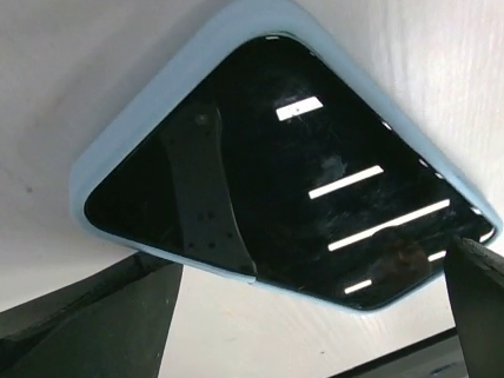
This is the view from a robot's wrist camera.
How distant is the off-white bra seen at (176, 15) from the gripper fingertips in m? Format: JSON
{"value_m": null}
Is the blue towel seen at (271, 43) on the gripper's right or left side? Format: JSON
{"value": null}
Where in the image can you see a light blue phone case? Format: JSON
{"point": [126, 128]}
